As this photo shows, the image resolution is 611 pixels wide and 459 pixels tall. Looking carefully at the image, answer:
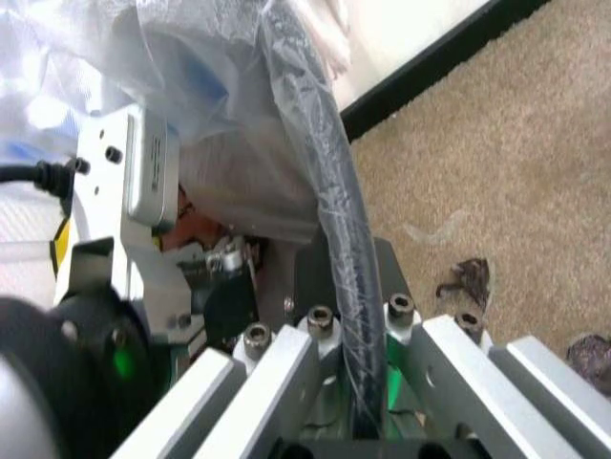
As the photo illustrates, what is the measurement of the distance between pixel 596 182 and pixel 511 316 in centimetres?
14.6

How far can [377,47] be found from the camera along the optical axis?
0.41 metres

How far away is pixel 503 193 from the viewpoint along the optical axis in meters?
0.38

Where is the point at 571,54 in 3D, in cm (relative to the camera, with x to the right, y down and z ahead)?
(34.3, -17.0, 39.2)

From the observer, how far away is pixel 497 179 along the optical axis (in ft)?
1.26

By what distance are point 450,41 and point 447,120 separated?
79mm

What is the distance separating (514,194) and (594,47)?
6.93 inches

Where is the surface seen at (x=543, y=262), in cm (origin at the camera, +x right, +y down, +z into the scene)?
(25.9, 2.4, 33.0)

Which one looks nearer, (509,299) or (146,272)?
(146,272)

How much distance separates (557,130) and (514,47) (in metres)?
0.12

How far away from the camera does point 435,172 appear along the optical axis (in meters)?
0.43

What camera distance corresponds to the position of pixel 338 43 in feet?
0.88

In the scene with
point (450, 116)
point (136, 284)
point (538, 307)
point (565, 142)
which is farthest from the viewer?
point (450, 116)

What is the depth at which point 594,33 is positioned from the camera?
15.24 inches

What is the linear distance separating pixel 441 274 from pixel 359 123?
21.8 centimetres

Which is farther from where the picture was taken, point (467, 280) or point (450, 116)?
point (450, 116)

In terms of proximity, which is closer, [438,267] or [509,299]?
[509,299]

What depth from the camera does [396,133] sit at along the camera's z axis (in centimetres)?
47.7

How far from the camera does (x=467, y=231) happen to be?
37.9 centimetres

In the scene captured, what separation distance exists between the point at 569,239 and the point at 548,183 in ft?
0.18

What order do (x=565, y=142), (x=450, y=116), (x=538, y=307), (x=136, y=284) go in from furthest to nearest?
(x=450, y=116) → (x=565, y=142) → (x=538, y=307) → (x=136, y=284)

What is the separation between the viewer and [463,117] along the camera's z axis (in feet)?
1.42

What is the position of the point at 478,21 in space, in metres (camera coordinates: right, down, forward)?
(0.240, -0.215, 0.418)
